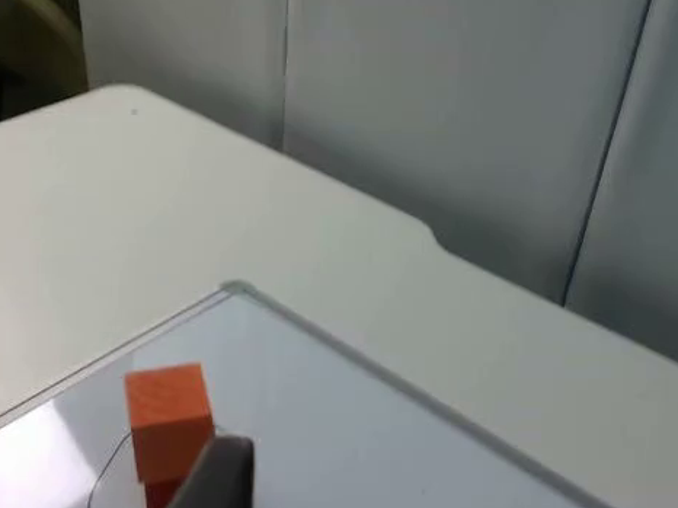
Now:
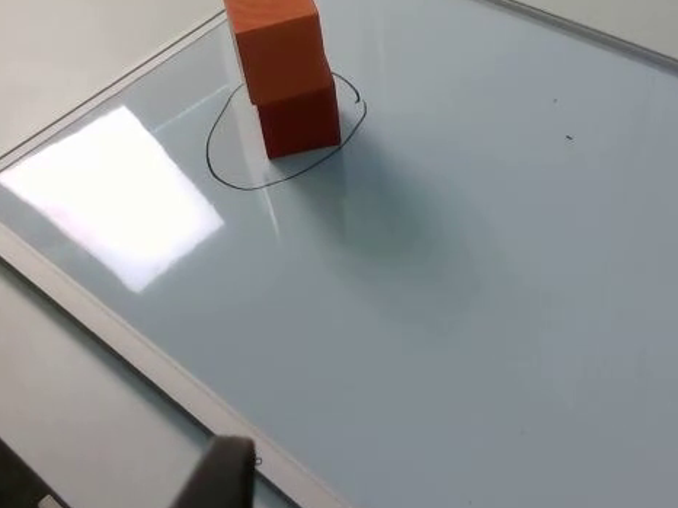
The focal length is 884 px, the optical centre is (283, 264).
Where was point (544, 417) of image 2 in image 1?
out of view
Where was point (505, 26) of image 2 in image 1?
[383, 403]
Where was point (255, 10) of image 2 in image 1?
[153, 403]
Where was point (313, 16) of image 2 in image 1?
[205, 417]
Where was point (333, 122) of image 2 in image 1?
hidden
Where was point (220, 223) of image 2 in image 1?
out of view
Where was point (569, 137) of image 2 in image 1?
out of view
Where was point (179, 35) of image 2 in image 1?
[81, 365]
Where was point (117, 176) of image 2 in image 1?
out of view
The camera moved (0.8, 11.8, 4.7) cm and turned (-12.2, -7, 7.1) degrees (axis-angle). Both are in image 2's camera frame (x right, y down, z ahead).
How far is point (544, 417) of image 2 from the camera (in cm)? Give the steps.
In image 1: out of view, so can't triangulate
Depth ~ 42.4 cm
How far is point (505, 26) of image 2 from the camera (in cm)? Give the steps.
In image 1: (383, 403)
Lens distortion: small
Without the rotation = (383, 403) rotated by (12.2, 7, -7.1) degrees = (498, 194)
Parallax in y = 194 - 26 = 168 px
Pixels from centre = 194 - 264 = -70 px
Depth = (focal length * move down - pixels from centre * move ahead) / parallax = (884 * 11.8 - (-70) * 4.7) / 168 = (10431.2 - (-329)) / 168 = 10760.2 / 168 = 64.0 cm
